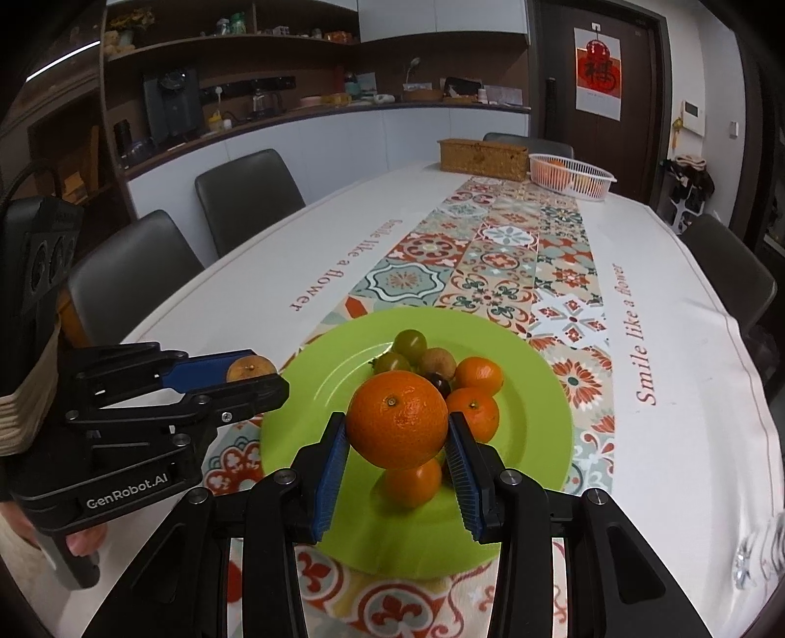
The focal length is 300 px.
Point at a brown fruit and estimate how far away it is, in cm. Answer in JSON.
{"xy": [437, 359], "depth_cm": 21.8}
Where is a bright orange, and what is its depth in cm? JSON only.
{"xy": [396, 415], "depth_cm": 10.2}
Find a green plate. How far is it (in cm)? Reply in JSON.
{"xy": [374, 537], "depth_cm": 14.2}
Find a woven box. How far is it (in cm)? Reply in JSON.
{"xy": [461, 156], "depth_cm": 74.5}
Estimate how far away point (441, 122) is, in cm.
144.4
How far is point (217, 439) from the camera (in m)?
0.207
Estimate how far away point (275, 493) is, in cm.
6.9
